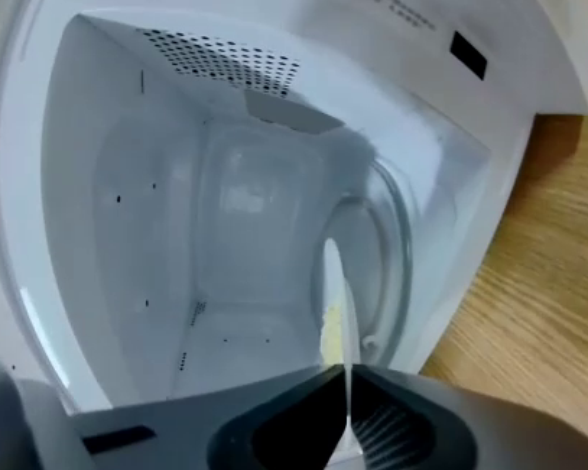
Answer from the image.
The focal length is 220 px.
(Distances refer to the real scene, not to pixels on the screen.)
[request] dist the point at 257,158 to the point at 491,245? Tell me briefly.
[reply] They're about 30.3 cm apart.
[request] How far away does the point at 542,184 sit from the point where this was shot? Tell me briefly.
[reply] Somewhere near 7.8 cm.
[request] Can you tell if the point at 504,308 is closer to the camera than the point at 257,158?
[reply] Yes.
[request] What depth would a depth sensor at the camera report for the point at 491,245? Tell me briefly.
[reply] Around 10.9 cm.
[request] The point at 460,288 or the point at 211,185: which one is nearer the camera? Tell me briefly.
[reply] The point at 460,288, I think.
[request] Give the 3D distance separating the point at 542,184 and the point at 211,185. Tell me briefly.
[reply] About 36.3 cm, straight-line.
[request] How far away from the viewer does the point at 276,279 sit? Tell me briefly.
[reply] Estimated at 37.5 cm.
